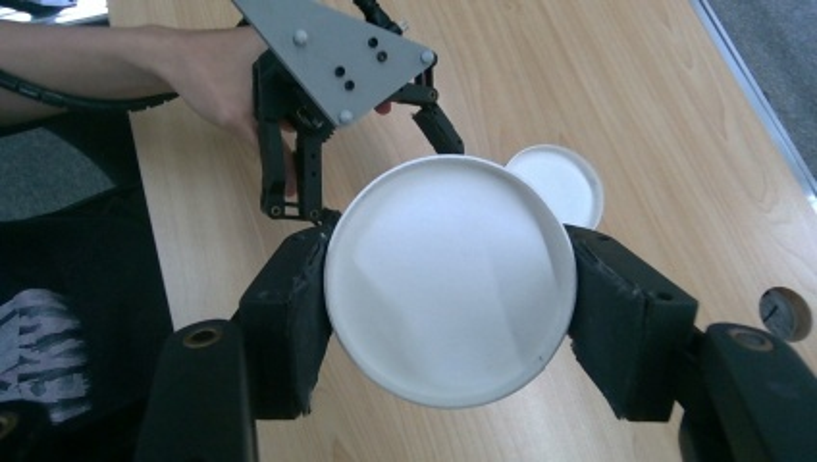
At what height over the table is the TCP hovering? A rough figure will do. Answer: 10in
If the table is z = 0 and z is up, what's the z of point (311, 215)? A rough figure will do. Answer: 5in
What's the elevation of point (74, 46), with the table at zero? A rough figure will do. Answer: 5in
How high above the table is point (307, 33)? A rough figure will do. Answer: 9in
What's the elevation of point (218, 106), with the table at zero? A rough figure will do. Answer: 5in
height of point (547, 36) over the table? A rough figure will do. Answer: 0in
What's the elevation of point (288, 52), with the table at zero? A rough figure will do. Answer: 9in
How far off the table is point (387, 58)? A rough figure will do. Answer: 8in
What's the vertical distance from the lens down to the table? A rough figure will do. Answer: 14in
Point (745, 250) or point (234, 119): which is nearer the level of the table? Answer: point (745, 250)
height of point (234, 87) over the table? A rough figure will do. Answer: 6in
